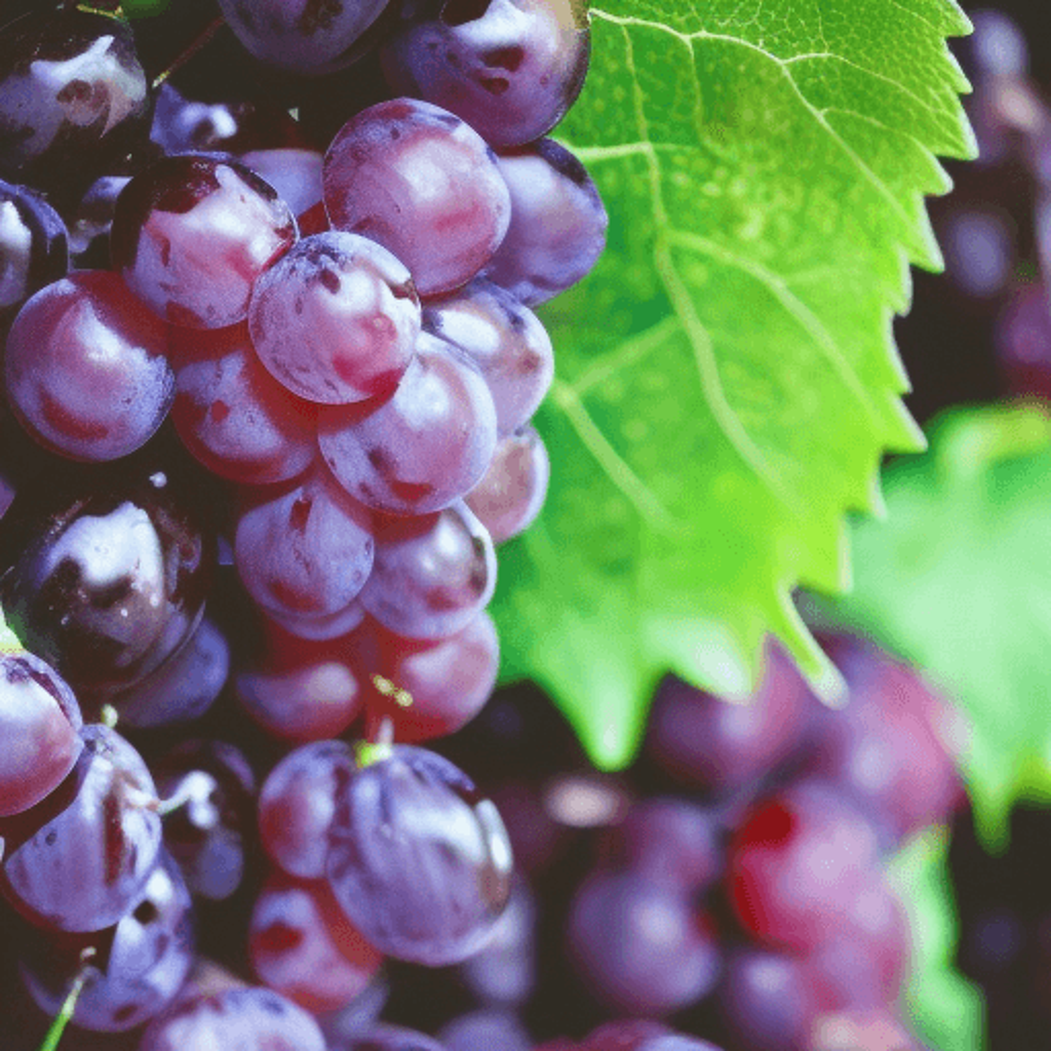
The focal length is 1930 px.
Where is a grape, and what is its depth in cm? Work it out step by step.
Location: (419, 859)
Edges: (386, 754), (452, 961)
Size in the image = sqrt((452 - 386)^2 + (961 - 754)^2) = 217 px
Actual size ≈ 2.0 cm
Distance from the camera = focal length * actual size / size in the image = 1930 * 2.0 / 217 = 17.8 cm
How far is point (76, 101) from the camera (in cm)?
15.8
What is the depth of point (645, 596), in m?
0.233
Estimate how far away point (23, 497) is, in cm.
16.4
